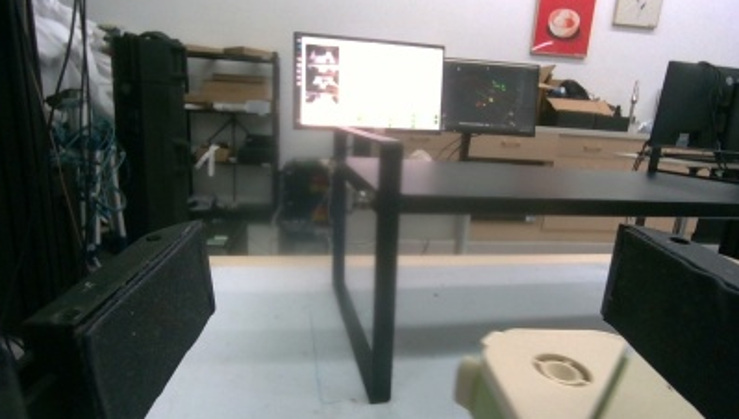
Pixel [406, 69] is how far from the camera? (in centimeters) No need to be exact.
The depth is 161 cm.
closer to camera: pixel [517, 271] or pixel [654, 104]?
The nearer one is pixel [517, 271].
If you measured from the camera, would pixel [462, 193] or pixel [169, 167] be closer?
Looks like pixel [462, 193].
